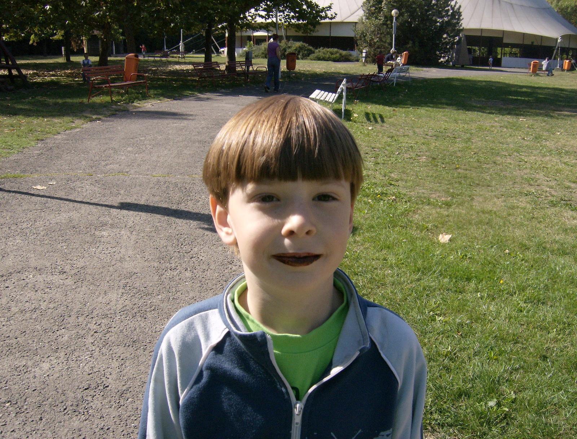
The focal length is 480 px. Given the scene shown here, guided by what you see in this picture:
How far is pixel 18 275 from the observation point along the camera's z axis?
4.10 meters

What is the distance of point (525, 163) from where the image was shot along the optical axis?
8461mm

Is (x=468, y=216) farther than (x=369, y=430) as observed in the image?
Yes

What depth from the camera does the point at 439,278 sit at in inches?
159

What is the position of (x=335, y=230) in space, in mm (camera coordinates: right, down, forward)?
(133, 30, 1348)

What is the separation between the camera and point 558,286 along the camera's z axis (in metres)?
3.95

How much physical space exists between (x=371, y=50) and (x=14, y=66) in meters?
32.7

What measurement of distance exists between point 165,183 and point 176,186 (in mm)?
215

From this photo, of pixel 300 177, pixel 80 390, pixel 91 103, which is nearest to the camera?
pixel 300 177

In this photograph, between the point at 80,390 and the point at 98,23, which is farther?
the point at 98,23

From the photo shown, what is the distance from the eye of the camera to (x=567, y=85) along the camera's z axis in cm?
2686

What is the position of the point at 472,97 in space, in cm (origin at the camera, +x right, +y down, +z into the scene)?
(707, -469, 1833)

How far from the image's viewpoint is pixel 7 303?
3.68m

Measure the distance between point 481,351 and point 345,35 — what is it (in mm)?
61326

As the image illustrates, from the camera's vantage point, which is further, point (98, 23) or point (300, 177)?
point (98, 23)

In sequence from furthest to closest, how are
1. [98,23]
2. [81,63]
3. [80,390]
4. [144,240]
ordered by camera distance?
[81,63] > [98,23] > [144,240] > [80,390]

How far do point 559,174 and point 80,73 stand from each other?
67.5ft

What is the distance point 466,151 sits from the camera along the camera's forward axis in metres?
9.33

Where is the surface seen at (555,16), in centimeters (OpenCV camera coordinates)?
(3339, -2544, 5975)

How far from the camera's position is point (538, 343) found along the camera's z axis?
3.19 meters

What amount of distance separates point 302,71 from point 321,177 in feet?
93.3

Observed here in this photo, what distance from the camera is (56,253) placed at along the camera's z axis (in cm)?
452

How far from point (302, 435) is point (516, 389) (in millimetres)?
1918
